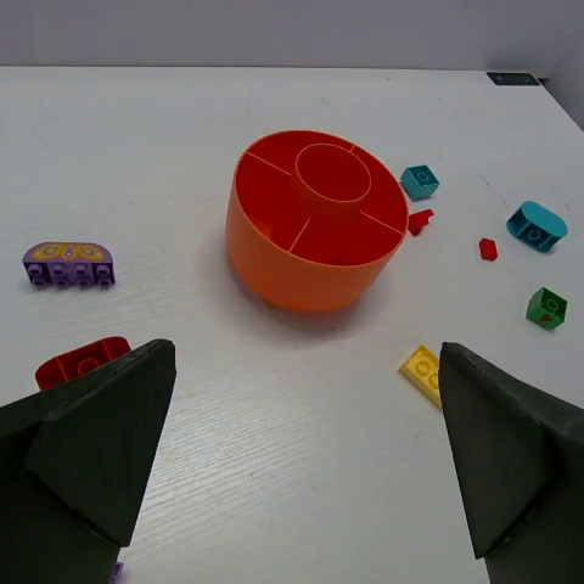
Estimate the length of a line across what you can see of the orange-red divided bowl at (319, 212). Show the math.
Physical size: about 14.1 cm
Edges: (229, 205), (402, 240)
Size in pixels = sqrt((402 - 229)^2 + (240 - 205)^2) = 177 px
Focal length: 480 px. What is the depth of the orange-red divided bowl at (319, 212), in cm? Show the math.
Distance from the camera = focal length * physical size / size in pixels = 480 * 14.1 / 177 = 38.2 cm
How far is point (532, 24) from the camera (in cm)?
74.5
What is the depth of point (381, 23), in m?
0.633
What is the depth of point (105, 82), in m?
0.519
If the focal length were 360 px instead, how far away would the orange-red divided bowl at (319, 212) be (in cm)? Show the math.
Distance from the camera = focal length * physical size / size in pixels = 360 * 14.1 / 177 = 28.7 cm
